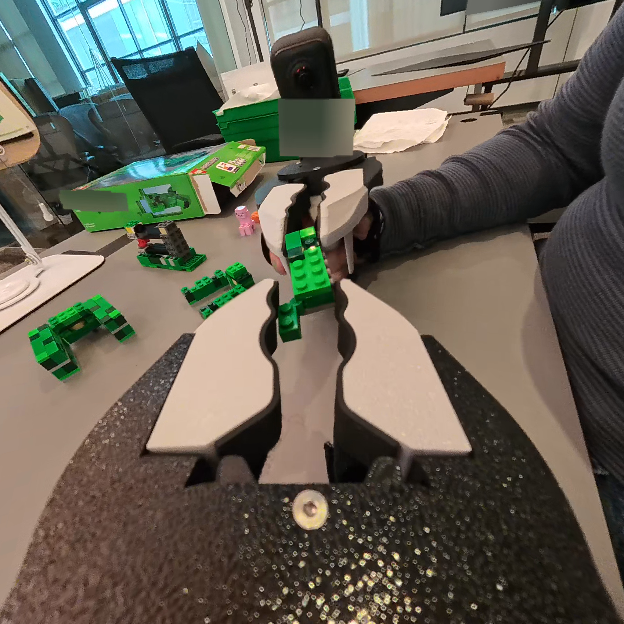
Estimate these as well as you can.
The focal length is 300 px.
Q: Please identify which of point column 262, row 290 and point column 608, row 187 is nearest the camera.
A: point column 262, row 290
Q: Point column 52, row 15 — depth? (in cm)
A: about 413.9 centimeters
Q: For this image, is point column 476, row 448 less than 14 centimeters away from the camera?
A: yes
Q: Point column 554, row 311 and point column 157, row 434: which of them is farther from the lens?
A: point column 554, row 311
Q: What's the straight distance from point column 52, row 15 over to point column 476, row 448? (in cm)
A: about 710.5 centimeters
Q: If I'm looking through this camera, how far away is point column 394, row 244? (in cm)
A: about 29.9 centimeters
